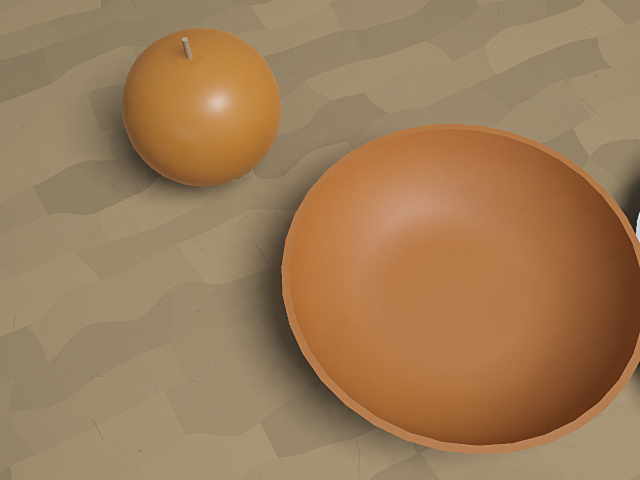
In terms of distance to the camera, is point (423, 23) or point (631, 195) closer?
point (631, 195)

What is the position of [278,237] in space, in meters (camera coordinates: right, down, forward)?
(-0.019, -0.001, 0.330)

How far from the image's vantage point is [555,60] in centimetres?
37.7

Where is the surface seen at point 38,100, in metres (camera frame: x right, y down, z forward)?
(-0.145, -0.072, 0.373)

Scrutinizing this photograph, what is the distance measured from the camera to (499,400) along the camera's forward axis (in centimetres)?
28.2

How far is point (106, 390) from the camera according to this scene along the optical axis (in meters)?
0.297

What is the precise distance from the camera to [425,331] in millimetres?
301

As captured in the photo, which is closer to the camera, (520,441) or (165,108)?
(520,441)

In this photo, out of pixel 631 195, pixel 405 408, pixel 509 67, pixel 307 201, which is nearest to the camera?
pixel 405 408

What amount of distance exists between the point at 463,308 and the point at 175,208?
0.459 ft

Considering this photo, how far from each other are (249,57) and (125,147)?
8.9cm

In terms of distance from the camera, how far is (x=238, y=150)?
305 millimetres

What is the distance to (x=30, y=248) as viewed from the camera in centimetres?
33.1

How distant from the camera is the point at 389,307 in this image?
307mm

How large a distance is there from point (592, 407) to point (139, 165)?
229 millimetres

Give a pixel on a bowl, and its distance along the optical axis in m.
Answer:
(465, 288), 0.311 m

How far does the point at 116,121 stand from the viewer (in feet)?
1.198

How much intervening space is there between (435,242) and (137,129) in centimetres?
13.8
